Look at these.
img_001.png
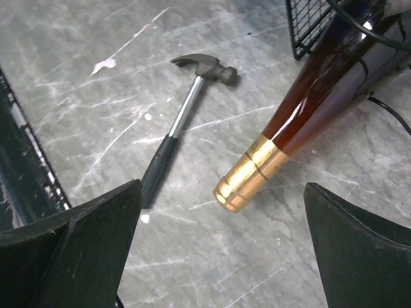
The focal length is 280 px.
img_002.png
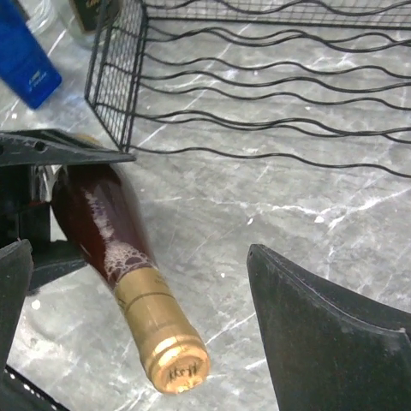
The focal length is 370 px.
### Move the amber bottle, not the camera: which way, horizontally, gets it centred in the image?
right

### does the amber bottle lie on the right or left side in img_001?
right

